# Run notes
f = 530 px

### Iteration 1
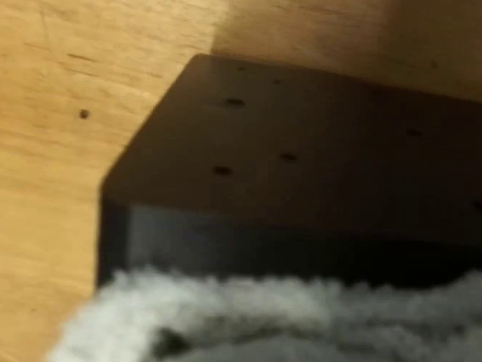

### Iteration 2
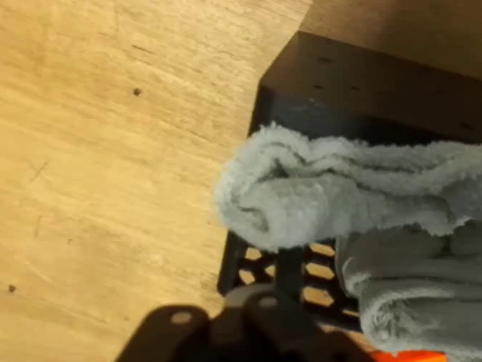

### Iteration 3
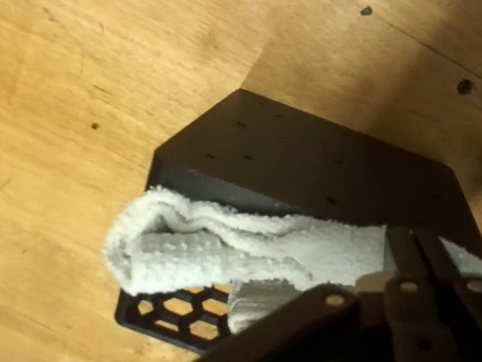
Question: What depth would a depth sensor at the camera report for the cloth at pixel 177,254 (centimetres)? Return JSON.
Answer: {"estimate_cm": 17.7}

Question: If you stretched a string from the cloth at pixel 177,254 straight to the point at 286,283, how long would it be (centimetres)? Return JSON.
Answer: {"estimate_cm": 6.9}

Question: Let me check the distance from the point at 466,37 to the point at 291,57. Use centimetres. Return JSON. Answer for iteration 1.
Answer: {"estimate_cm": 7.0}

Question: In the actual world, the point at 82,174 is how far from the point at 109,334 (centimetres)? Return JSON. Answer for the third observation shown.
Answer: {"estimate_cm": 12.3}

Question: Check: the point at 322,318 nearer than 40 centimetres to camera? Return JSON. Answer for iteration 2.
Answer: {"estimate": true}

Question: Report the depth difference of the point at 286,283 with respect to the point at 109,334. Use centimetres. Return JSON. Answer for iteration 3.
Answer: {"estimate_cm": -17.3}

